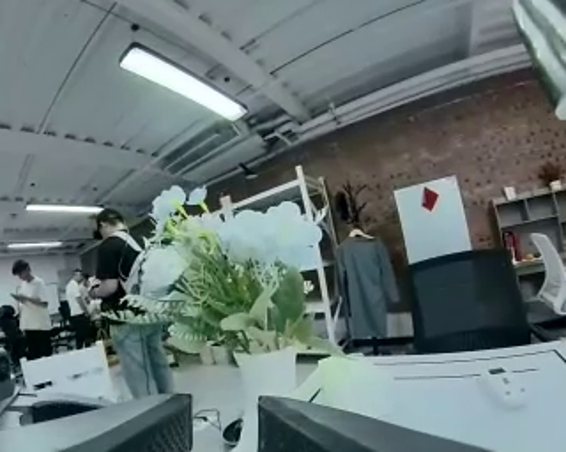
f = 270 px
Q: Where in the image can you see the vase?
A: [267, 371]
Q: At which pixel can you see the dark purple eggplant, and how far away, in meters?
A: no dark purple eggplant visible
Q: How far would I have to move to get from pixel [241, 73] to pixel [64, 48] in a straight line? [meters]
A: about 1.39 meters
